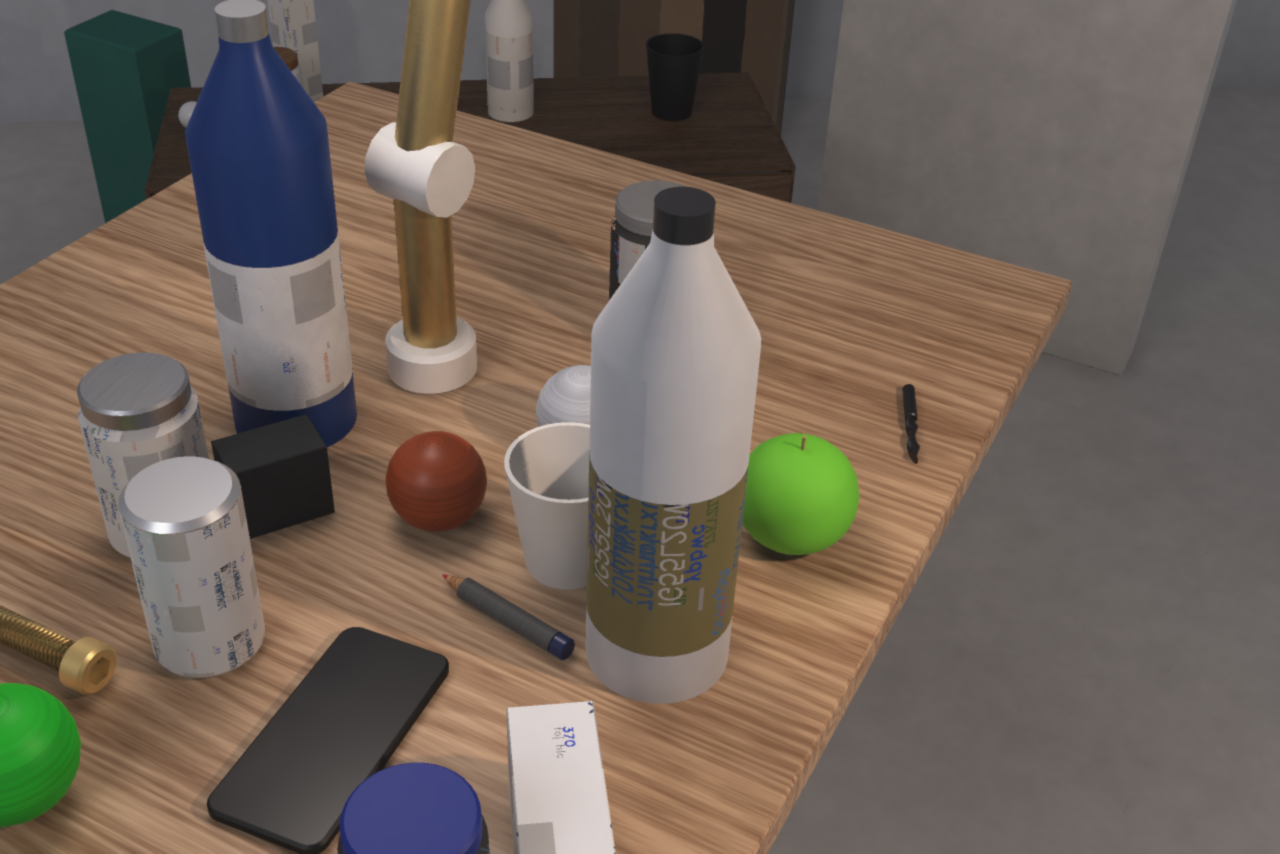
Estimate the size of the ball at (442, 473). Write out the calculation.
Actual size ≈ 6.5 cm
Endpoints: (400, 516), (471, 446)
Size in the image = √((471 - 400)² + (516 - 446)²) = 100 px
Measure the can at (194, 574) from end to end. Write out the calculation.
Actual size ≈ 13.2 cm
Endpoints: (171, 458), (215, 675)
Size in the image = √((215 - 171)² + (675 - 458)²) = 221 px
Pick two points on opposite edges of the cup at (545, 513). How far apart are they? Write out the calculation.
Actual size ≈ 10.2 cm
Endpoints: (544, 584), (547, 425)
Size in the image = √((547 - 544)² + (584 - 425)²) = 159 px
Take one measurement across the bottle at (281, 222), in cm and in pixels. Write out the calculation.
Actual size ≈ 8.5 cm
Endpoints: (202, 231), (336, 217)
Size in the image = √((336 - 202)² + (231 - 217)²) = 135 px
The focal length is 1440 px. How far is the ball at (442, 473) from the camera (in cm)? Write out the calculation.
Distance = focal length × actual size / size in the image = 1440 × 6.5 / 100 = 93.6 cm
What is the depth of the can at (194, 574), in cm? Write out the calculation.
Distance = focal length × actual size / size in the image = 1440 × 13.2 / 221 = 86.0 cm
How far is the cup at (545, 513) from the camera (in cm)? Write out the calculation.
Distance = focal length × actual size / size in the image = 1440 × 10.2 / 159 = 92.4 cm
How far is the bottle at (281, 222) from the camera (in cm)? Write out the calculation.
Distance = focal length × actual size / size in the image = 1440 × 8.5 / 135 = 90.7 cm
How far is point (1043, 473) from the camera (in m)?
2.423
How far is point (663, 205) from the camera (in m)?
0.693
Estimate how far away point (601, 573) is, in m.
0.812
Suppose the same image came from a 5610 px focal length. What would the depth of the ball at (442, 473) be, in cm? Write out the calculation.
Distance = focal length × actual size / size in the image = 5610 × 6.5 / 100 = 364.6 cm
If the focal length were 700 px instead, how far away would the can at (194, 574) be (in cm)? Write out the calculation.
Distance = focal length × actual size / size in the image = 700 × 13.2 / 221 = 41.8 cm
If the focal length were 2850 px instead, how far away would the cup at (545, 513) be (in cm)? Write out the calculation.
Distance = focal length × actual size / size in the image = 2850 × 10.2 / 159 = 182.8 cm
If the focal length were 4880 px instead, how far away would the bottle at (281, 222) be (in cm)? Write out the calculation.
Distance = focal length × actual size / size in the image = 4880 × 8.5 / 135 = 307.3 cm
